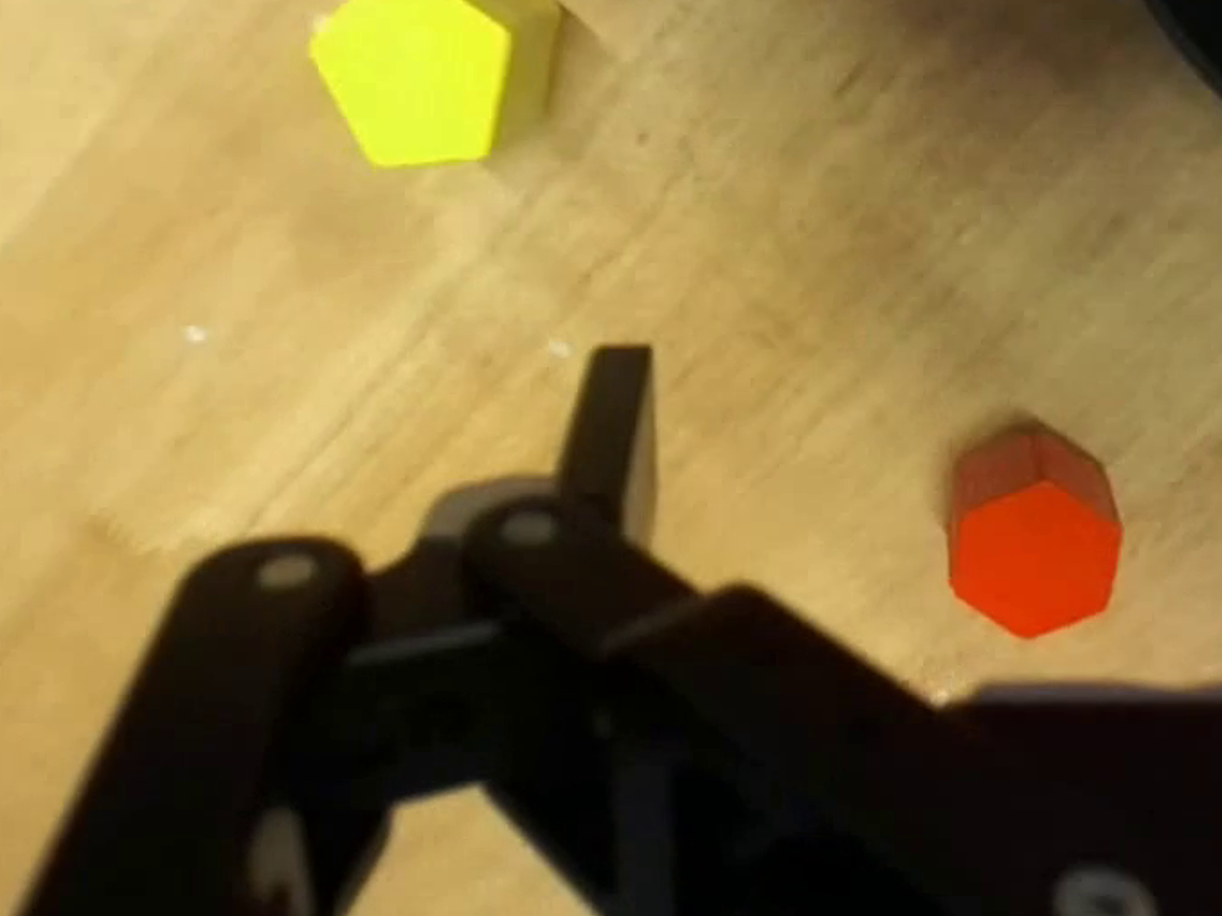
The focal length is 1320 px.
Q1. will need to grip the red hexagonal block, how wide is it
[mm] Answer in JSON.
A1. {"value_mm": 37}

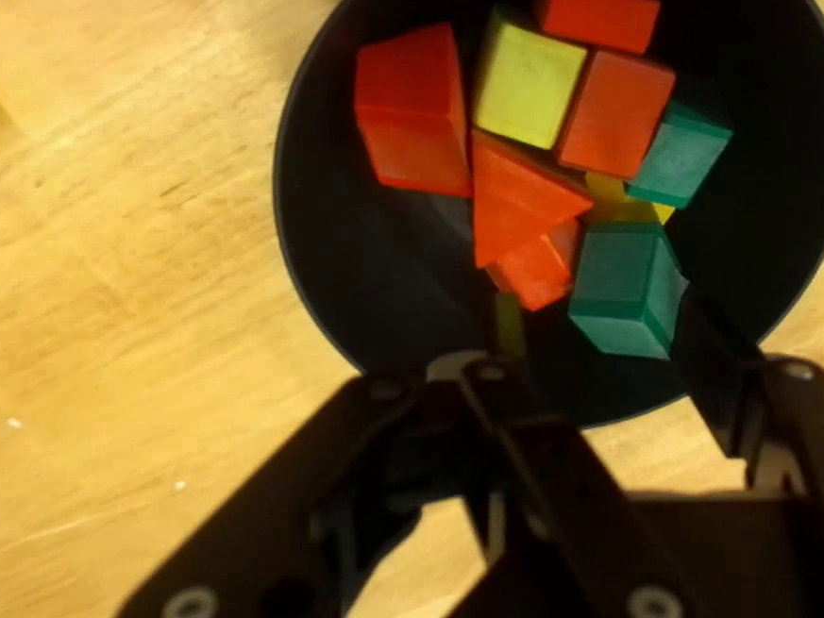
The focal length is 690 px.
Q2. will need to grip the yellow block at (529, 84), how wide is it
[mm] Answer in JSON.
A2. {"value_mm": 29}

